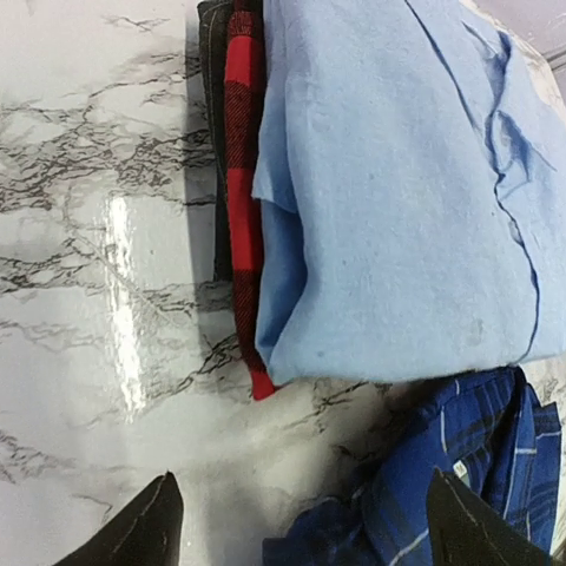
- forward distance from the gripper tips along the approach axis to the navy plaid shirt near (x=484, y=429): 9.5 centimeters
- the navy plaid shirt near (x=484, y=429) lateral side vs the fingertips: right
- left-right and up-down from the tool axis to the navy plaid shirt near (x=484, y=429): right 10.8 centimeters; down 7.6 centimeters
